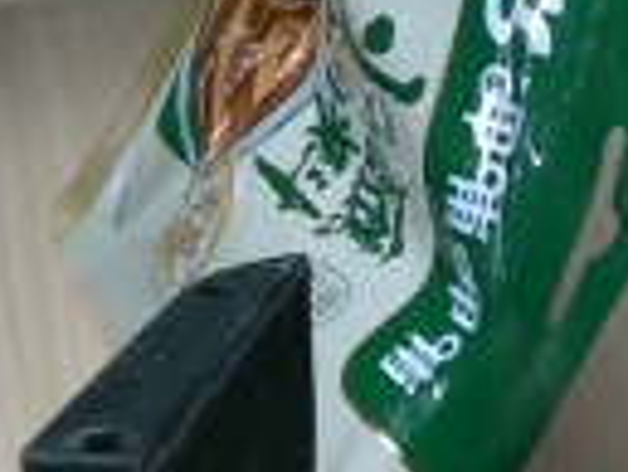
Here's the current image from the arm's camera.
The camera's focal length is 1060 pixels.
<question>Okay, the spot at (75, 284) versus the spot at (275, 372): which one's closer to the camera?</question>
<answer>The spot at (275, 372).</answer>
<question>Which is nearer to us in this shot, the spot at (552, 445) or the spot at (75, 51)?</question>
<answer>The spot at (552, 445).</answer>
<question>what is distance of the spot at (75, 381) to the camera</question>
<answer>0.264 meters.</answer>
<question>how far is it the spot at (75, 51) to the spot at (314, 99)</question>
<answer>0.198 meters.</answer>
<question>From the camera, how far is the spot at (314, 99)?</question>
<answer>0.187 meters.</answer>
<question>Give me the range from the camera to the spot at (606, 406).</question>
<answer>0.190 meters.</answer>
